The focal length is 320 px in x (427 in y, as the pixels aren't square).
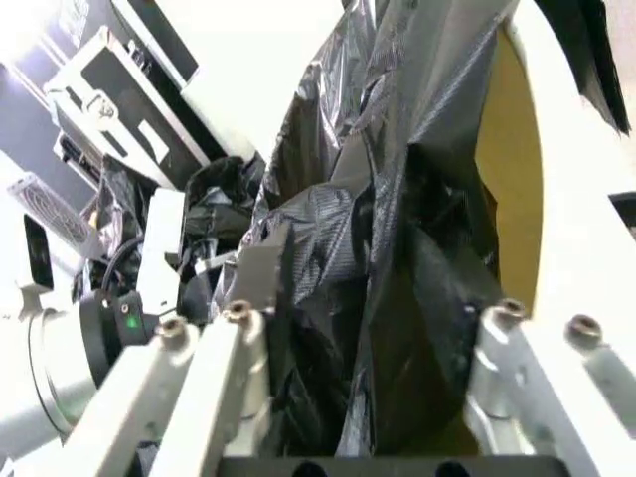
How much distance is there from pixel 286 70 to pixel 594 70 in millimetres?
480

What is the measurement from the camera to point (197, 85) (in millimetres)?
1098

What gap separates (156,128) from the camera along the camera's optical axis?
3.655ft

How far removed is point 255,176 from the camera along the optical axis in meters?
1.044

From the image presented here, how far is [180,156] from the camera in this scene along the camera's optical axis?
1.157 m

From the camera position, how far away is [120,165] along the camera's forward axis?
901 mm

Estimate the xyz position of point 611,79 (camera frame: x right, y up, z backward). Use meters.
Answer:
(0.295, 0.118, -0.317)

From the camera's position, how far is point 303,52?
59.3 centimetres

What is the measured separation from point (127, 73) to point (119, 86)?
45 mm

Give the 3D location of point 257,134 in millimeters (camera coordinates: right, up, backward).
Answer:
(-143, 199, -819)

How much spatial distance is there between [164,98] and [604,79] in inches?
46.44

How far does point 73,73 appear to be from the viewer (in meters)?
0.981

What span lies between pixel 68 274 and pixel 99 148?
0.614 meters

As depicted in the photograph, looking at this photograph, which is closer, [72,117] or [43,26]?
[72,117]

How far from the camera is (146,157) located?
1095 millimetres

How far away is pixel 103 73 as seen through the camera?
102.7cm

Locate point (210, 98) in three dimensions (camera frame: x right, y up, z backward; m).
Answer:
(-0.356, 0.361, -1.105)

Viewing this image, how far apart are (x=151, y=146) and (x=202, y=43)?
51.0 cm

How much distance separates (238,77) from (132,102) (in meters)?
0.565
